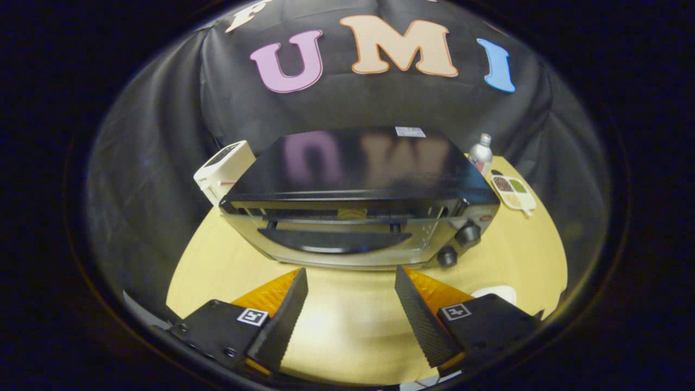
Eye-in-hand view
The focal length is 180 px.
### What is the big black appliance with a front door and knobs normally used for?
It is normally used for toasting, baking or reheating food.

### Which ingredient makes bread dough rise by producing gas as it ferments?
Yeast

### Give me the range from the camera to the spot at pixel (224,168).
39.3cm.

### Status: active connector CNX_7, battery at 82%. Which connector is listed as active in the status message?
The active connector is CNX_7.

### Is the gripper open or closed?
The gripper is open.

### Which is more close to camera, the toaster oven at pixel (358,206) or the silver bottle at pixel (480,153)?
The toaster oven.

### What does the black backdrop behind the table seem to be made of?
Fabric

